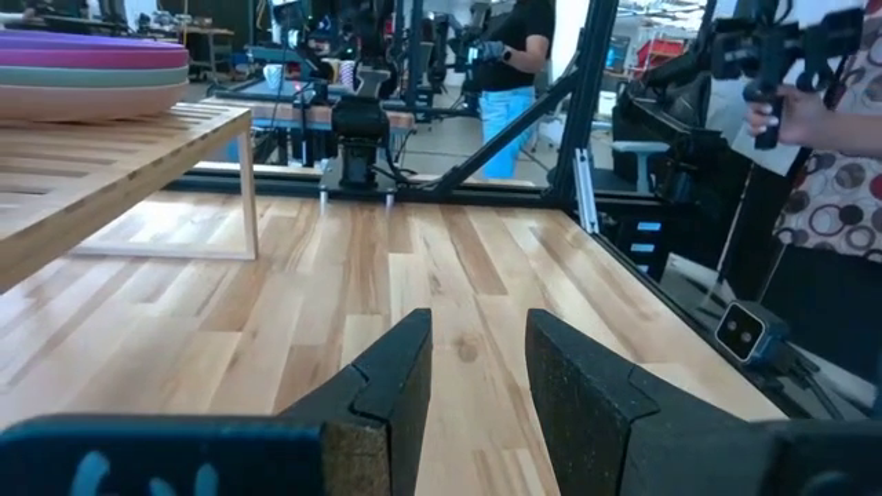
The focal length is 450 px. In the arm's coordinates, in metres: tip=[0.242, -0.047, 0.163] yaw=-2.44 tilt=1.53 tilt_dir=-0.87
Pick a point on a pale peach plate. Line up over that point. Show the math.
Pale peach plate: pixel (35, 104)
Where the gripper would land: below the picture
Offset right in the picture: about -0.278 m
Offset up in the picture: about 0.204 m
Picture right, in the arm's axes = (cos(yaw), sin(yaw)) = (cos(-2.44), sin(-2.44)) = (-0.764, -0.645)
Picture up, in the arm's axes = (-sin(yaw), cos(yaw)) = (0.645, -0.764)
Move = offset right * picture right + offset up * picture up = -0.278 * (-0.764, -0.645) + 0.204 * (0.645, -0.764) = (0.344, 0.023) m
New position = tip + move = (0.242, -0.047) + (0.344, 0.023) = (0.586, -0.024) m
Length of the move = sqrt(0.344^2 + 0.023^2) = 0.345 m
Lined up already (within 0.02 m)? 0.345 >= 0.02, so no
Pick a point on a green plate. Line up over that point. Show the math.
Green plate: pixel (84, 77)
Where the gripper would land: below the picture
Offset right in the picture: about -0.254 m
Offset up in the picture: about 0.220 m
Picture right, in the arm's axes = (cos(yaw), sin(yaw)) = (cos(-2.44), sin(-2.44)) = (-0.764, -0.645)
Picture up, in the arm's axes = (-sin(yaw), cos(yaw)) = (0.645, -0.764)
Move = offset right * picture right + offset up * picture up = -0.254 * (-0.764, -0.645) + 0.220 * (0.645, -0.764) = (0.336, -0.004) m
New position = tip + move = (0.242, -0.047) + (0.336, -0.004) = (0.578, -0.051) m
Length of the move = sqrt(0.336^2 + (-0.004)^2) = 0.336 m
Lined up already (within 0.02 m)? 0.336 >= 0.02, so no
